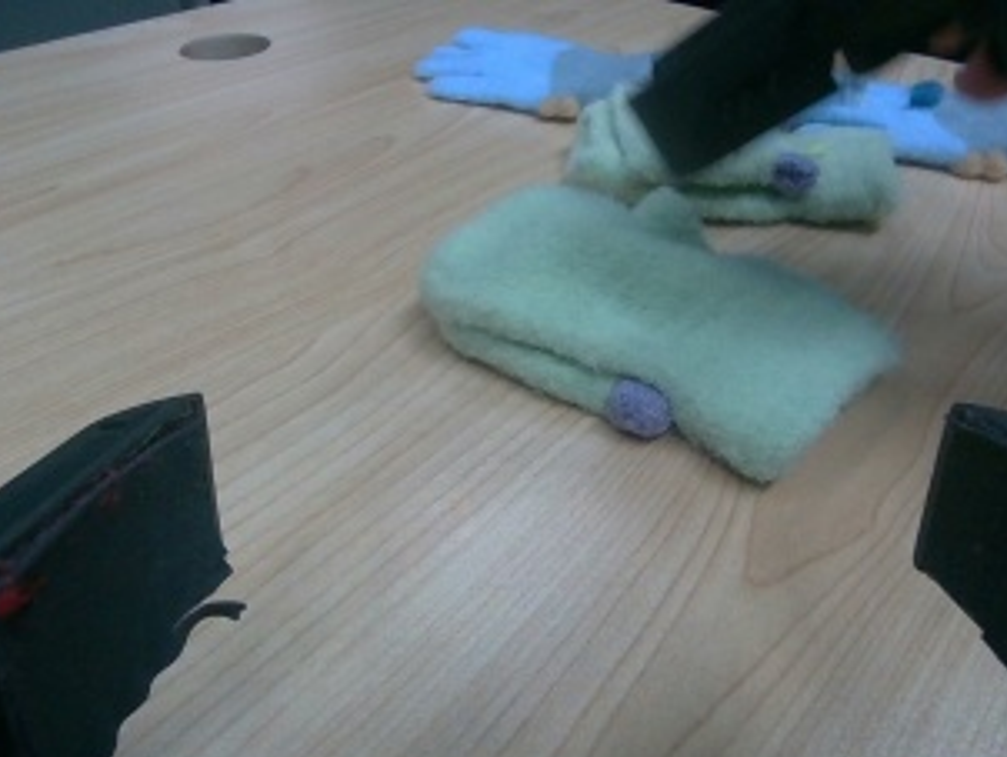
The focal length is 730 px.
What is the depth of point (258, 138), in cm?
31.0
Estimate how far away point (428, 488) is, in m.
0.164
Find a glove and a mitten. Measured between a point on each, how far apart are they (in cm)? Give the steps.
Glove: pixel (531, 75), depth ≈ 34.0 cm
Mitten: pixel (678, 338), depth ≈ 17.5 cm
Gap in the image plane ≈ 14.1 cm
Depth gap = 34.0 - 17.5 = 16.5 cm
Distance = √(gap in the image plane² + depth gap²) = √(14.1² + 16.5²) = 21.7 cm
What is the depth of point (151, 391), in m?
0.188
